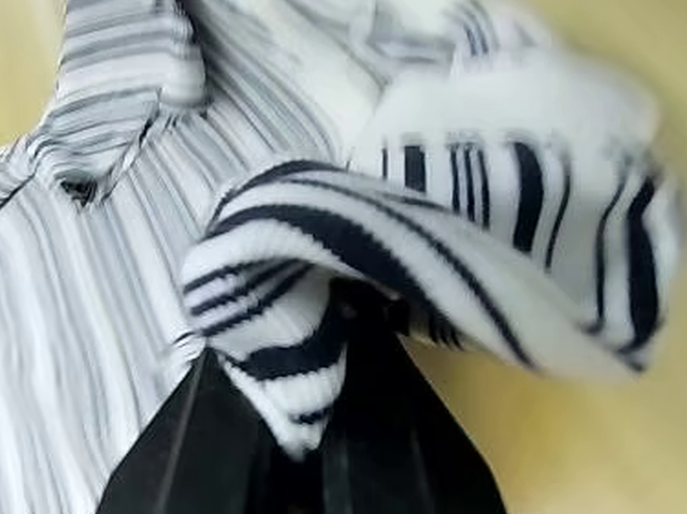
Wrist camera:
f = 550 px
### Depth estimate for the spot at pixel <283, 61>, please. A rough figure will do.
Approximately 20 centimetres

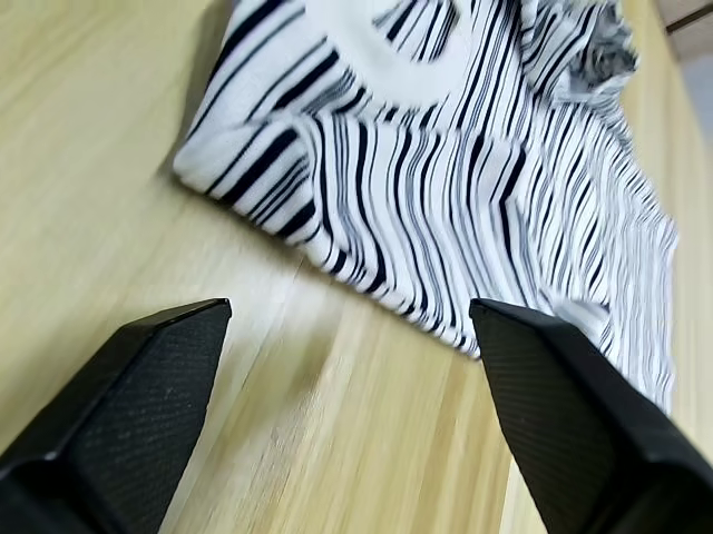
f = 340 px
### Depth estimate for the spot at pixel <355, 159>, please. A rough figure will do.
Approximately 13 centimetres

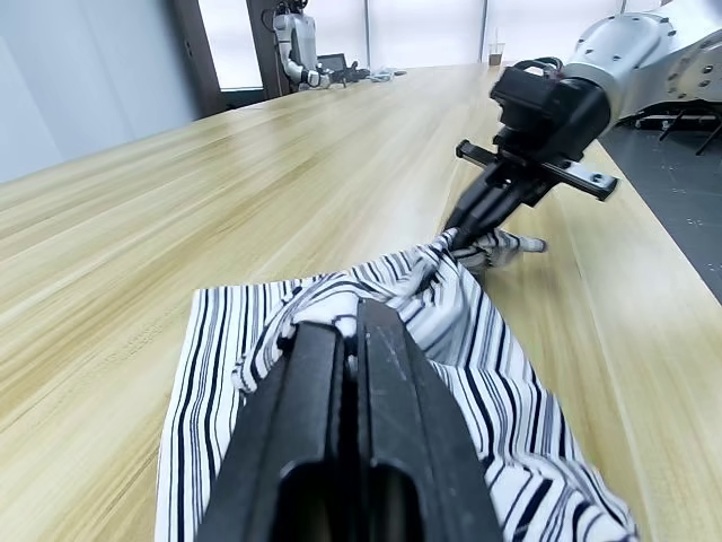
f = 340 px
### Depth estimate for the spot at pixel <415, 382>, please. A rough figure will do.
Approximately 7 centimetres

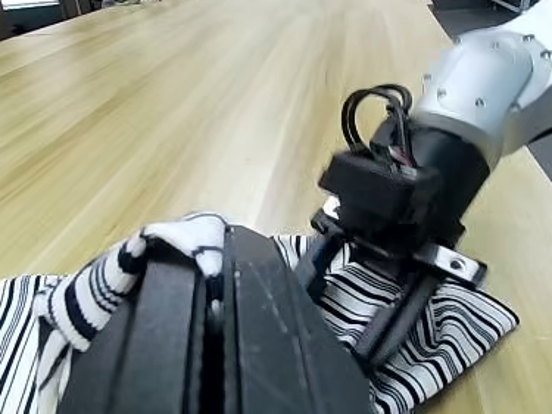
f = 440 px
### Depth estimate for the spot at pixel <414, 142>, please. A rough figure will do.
Approximately 24 centimetres

